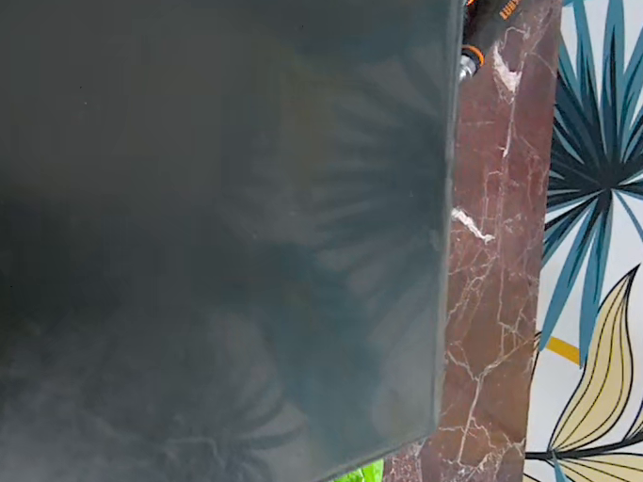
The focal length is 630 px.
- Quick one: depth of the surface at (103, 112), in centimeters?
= 11.4
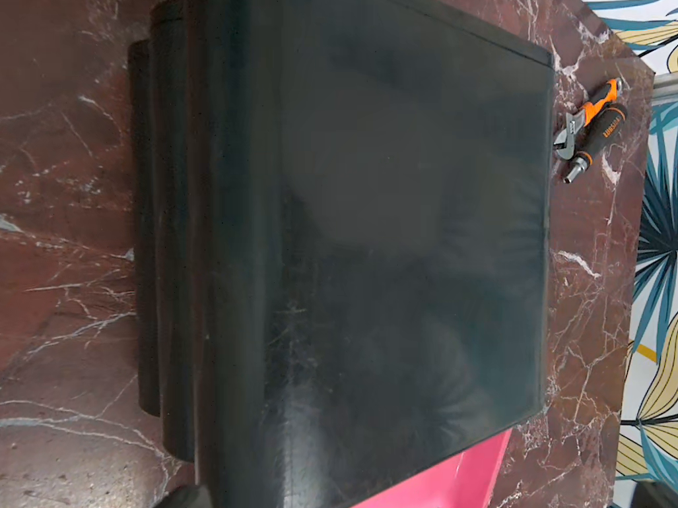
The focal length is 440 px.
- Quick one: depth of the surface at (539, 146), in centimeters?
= 22.3
